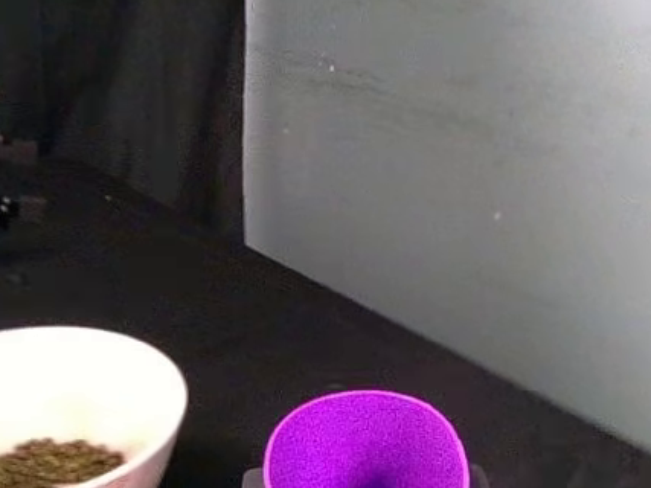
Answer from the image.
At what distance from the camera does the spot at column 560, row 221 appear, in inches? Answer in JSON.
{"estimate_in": 28}
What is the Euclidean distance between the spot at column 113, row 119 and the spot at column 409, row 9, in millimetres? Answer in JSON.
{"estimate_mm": 499}
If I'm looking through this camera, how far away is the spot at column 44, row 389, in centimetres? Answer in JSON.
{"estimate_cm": 32}
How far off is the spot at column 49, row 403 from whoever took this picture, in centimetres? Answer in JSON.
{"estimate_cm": 32}
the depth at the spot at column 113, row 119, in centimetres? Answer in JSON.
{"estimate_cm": 98}
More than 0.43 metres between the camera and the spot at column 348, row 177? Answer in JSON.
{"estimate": true}
